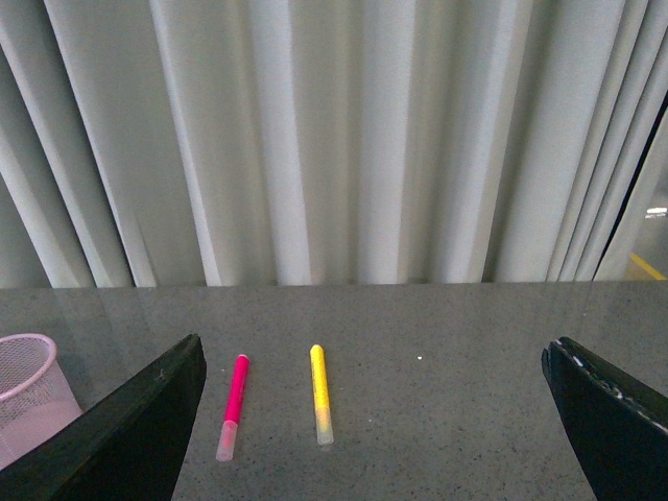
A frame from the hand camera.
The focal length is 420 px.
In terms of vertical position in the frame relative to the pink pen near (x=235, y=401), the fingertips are further up.
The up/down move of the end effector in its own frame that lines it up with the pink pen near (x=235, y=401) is 28.6 cm down.
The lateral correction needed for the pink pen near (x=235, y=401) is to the left.
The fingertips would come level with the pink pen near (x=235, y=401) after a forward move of 22.9 cm.
